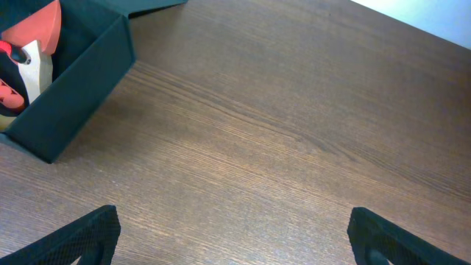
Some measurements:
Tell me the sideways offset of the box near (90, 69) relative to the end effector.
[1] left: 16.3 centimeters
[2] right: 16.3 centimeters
1
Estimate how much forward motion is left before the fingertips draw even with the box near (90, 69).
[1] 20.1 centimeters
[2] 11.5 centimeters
1
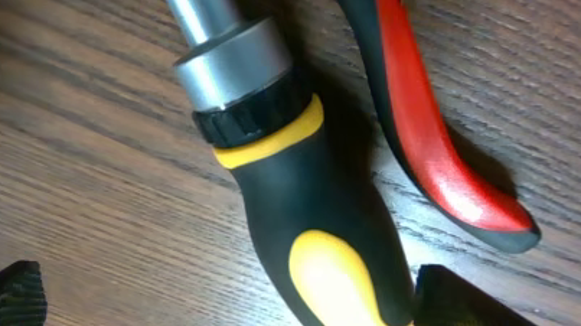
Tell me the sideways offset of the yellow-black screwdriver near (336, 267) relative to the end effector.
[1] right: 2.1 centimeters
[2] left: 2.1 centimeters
1
